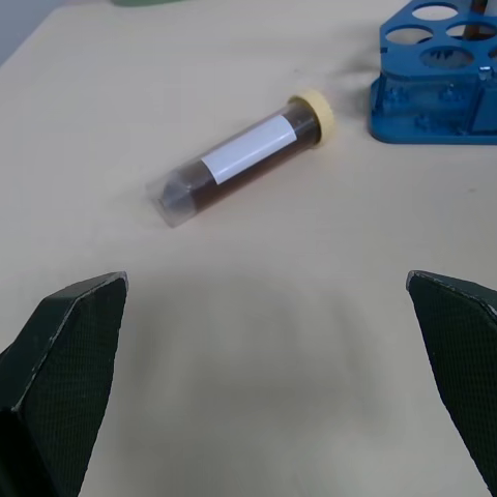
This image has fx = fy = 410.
- The tube located at x=302, y=124: how wide?
A. 2.6 cm
B. 4.1 cm
- A. 2.6 cm
- How long would the tube located at x=302, y=124 be if I held it up to a ruler?
A. 11.7 cm
B. 6.0 cm
- A. 11.7 cm
